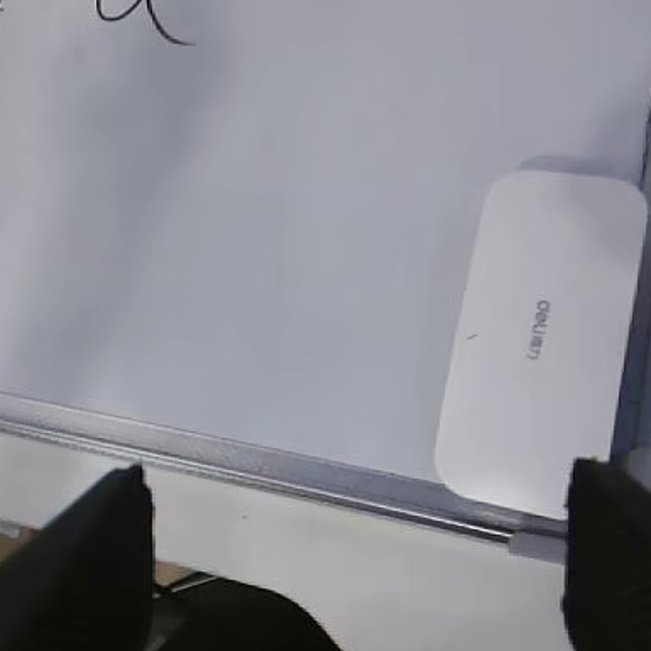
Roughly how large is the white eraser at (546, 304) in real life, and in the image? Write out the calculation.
True size: about 13.2 cm
Opposite edges: (512, 508), (568, 175)
Apparent size = sqrt((568 - 512)^2 + (508 - 175)^2) = 338 px
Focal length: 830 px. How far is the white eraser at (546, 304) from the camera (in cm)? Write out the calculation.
Depth = focal length * true size / apparent size = 830 * 13.2 / 338 = 32.4 cm
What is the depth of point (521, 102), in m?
0.37
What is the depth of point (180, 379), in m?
0.38
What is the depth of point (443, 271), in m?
0.36
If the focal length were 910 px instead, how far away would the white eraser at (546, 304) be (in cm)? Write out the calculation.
Depth = focal length * true size / apparent size = 910 * 13.2 / 338 = 35.5 cm
